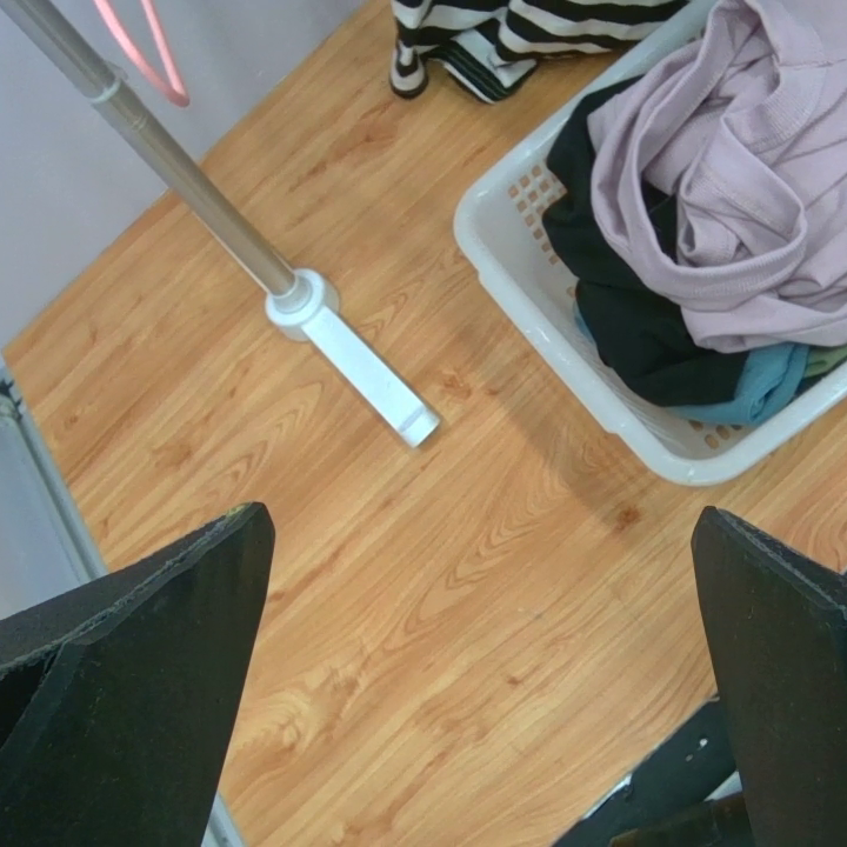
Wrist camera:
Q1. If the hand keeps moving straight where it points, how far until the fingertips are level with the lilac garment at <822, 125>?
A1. Around 29.6cm.

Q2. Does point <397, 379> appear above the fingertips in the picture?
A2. Yes.

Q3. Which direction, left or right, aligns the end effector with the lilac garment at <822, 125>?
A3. Right.

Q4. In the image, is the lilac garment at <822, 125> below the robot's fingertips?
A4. No.

